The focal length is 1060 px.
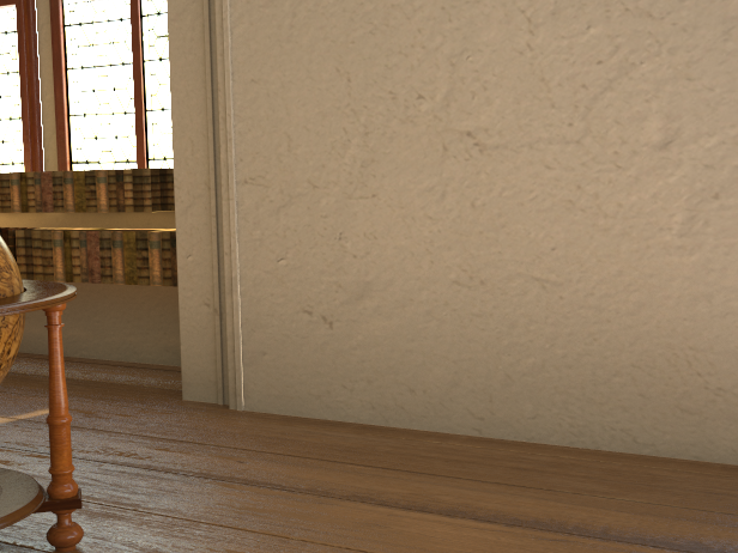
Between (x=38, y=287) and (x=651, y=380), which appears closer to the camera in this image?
(x=38, y=287)

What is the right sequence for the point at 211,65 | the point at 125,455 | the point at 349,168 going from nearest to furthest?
the point at 125,455
the point at 349,168
the point at 211,65

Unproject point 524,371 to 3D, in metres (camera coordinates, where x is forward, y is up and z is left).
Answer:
(5.36, -0.48, -0.78)

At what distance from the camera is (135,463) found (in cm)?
512

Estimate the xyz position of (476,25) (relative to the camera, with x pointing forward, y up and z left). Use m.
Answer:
(5.30, 1.25, -0.53)

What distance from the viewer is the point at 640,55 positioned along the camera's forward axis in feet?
16.2

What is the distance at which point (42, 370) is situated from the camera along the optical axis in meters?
7.66

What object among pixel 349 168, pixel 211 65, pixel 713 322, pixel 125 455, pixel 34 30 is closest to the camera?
pixel 713 322

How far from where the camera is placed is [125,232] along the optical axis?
6.99 metres

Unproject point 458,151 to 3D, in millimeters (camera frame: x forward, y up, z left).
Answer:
(5417, 637, -453)

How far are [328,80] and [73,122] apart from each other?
2.99 m

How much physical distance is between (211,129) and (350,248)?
118cm

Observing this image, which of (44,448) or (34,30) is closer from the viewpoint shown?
(44,448)

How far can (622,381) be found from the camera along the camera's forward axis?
5.13 metres

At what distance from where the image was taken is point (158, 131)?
7.57m

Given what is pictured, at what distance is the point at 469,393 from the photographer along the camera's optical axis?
552 cm

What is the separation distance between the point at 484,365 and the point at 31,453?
92.4 inches

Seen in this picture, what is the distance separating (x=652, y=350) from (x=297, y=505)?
6.06 ft

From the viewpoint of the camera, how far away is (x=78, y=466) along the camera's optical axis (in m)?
5.09

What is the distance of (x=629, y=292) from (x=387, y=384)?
1.42 m

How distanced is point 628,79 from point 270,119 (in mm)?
2009

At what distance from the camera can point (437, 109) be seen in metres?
5.45

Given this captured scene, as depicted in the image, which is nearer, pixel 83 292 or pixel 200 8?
pixel 200 8
